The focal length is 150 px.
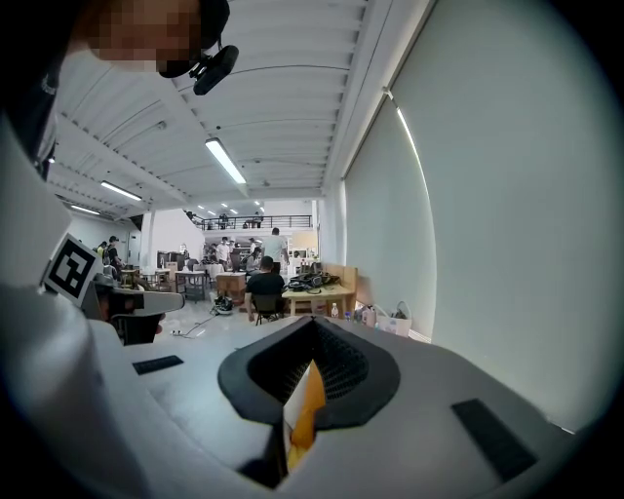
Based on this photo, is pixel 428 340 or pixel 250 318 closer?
pixel 428 340

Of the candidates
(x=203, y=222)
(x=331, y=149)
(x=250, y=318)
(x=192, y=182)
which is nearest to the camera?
(x=250, y=318)

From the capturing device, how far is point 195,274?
3053 millimetres

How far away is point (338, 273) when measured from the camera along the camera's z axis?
2194 millimetres

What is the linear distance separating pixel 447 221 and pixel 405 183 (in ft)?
1.56

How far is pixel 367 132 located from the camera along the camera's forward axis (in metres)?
1.39

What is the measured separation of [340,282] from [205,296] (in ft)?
11.75

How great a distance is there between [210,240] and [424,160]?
5.25 m

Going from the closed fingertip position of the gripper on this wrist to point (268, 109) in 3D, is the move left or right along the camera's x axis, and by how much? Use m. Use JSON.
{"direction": "left", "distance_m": 0.518}

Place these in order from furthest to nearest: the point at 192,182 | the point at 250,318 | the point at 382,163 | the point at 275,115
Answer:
the point at 192,182
the point at 250,318
the point at 275,115
the point at 382,163

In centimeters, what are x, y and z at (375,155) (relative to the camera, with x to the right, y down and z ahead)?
(66.1, -93.0, 135.0)

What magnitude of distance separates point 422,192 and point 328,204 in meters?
2.38

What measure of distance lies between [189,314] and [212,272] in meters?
1.48

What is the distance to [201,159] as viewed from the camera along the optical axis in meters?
2.03

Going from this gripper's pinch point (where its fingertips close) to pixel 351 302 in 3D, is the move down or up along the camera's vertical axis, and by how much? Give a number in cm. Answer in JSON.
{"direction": "down", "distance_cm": 61.4}

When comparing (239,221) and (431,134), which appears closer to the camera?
(431,134)

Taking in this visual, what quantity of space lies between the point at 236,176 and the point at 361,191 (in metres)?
2.03

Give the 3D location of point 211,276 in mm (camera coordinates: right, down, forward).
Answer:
(-2799, 896, 3538)

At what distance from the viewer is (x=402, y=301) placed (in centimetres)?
106.5

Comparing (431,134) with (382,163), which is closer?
(431,134)

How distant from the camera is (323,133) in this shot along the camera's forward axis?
180.7 centimetres

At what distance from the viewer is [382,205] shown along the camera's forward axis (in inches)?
52.10

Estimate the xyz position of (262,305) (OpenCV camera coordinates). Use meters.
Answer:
(-0.660, 0.812, 1.798)

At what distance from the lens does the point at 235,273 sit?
3.29 m

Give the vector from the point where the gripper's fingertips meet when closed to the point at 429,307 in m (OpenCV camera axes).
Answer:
(0.777, 0.369, 0.676)

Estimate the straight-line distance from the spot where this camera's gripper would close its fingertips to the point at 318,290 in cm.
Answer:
158.9

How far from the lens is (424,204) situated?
80.3 cm
